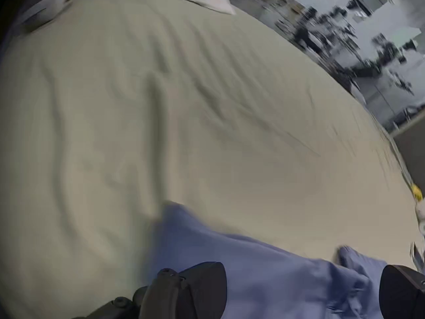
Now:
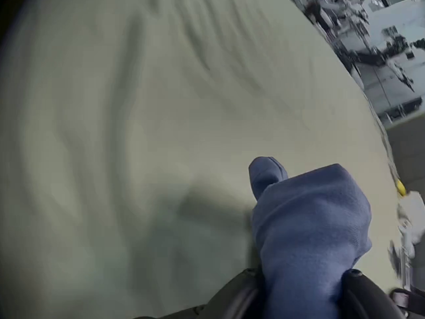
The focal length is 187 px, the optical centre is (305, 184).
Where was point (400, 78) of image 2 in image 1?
[398, 84]
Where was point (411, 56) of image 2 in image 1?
[403, 59]
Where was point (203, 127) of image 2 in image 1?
[230, 171]
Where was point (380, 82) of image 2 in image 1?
[380, 92]
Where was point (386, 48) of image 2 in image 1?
[378, 57]
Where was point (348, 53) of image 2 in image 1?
[344, 70]
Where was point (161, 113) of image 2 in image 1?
[193, 165]
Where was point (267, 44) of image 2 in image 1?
[268, 84]
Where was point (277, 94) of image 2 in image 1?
[286, 130]
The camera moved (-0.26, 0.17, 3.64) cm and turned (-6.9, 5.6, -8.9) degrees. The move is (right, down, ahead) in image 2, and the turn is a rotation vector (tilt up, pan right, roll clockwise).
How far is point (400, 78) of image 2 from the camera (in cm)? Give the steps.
Match in image 1: (398, 84)
Lens distortion: too large to triangulate
Estimated depth ≈ 219.7 cm
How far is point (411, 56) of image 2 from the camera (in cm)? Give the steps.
Match in image 1: (403, 59)
Lens distortion: too large to triangulate
Estimated depth ≈ 187.1 cm
